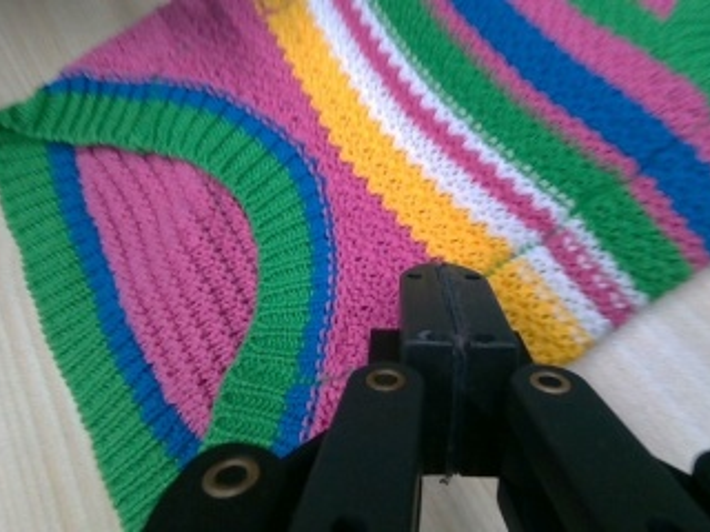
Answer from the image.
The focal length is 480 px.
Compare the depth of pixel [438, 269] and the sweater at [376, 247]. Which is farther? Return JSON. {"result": "sweater at [376, 247]"}
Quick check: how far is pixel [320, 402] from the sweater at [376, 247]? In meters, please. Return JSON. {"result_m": 0.043}
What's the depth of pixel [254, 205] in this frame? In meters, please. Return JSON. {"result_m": 0.136}
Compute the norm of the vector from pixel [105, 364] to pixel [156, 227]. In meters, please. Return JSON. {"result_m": 0.040}
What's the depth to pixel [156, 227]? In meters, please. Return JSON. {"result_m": 0.142}
